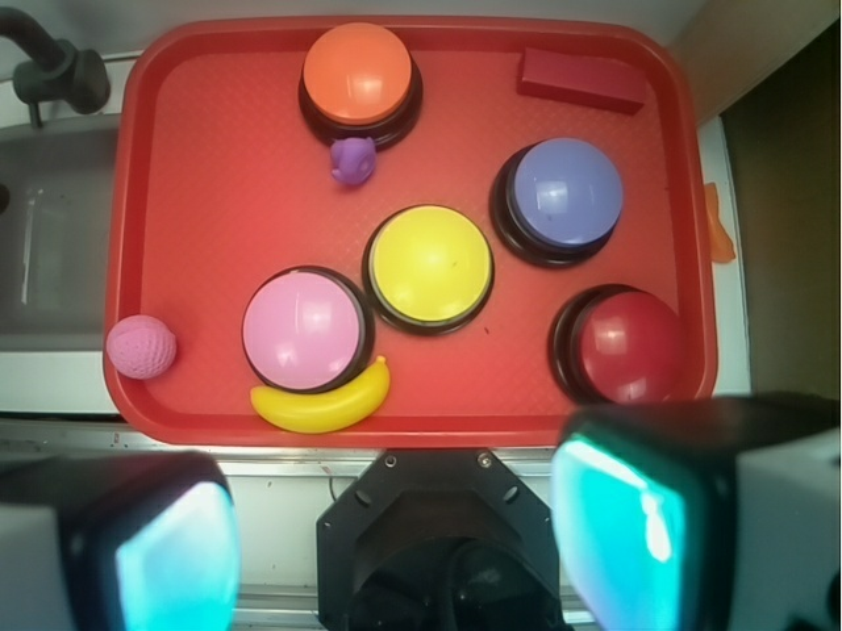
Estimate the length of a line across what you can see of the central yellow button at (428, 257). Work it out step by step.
Actual size ~ 7.8 cm
Opposite edges: (428, 205), (428, 334)
Apparent size = 334 - 205 = 129 px
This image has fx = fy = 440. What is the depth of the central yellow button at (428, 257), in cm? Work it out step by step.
Distance from the camera = focal length * actual size / apparent size = 440 * 7.8 / 129 = 26.6 cm
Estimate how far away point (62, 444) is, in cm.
27.9
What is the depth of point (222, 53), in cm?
30.1
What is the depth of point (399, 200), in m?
0.30
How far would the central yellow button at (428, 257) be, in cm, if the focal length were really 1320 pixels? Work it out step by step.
Distance from the camera = focal length * actual size / apparent size = 1320 * 7.8 / 129 = 79.8 cm
